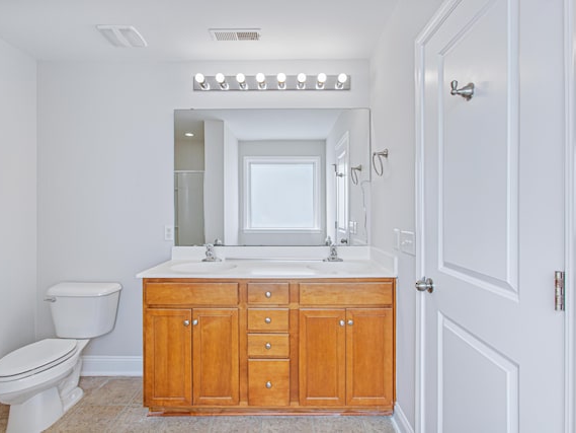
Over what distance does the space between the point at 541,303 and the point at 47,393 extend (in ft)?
7.98

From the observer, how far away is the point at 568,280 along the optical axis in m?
0.78

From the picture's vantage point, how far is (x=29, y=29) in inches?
93.3

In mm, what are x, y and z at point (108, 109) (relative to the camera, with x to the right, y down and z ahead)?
(-1272, -762, 2821)

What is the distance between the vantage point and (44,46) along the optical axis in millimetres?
2592

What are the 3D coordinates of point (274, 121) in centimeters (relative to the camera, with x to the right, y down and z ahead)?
(-9, -67, 279)

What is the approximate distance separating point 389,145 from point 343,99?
2.39 ft

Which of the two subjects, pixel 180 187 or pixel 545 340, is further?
pixel 180 187

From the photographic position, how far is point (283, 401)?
7.12 ft

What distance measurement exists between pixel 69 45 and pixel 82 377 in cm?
226

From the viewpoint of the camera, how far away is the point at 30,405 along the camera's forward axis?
2101mm

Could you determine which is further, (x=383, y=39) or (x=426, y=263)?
(x=383, y=39)

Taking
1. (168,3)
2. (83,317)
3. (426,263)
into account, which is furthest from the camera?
(83,317)

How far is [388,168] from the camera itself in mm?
2229

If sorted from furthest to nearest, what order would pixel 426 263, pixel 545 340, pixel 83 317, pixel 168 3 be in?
pixel 83 317 > pixel 168 3 > pixel 426 263 > pixel 545 340

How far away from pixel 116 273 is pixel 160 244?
0.37m

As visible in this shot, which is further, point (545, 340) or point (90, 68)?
point (90, 68)

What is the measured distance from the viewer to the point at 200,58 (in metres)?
2.76

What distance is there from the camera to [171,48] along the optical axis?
259cm

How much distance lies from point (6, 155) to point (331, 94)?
7.14 feet

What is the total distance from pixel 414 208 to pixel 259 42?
1.50m

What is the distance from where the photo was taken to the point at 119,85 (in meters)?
2.82

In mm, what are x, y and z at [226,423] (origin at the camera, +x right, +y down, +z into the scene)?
(-342, 1146, 2192)
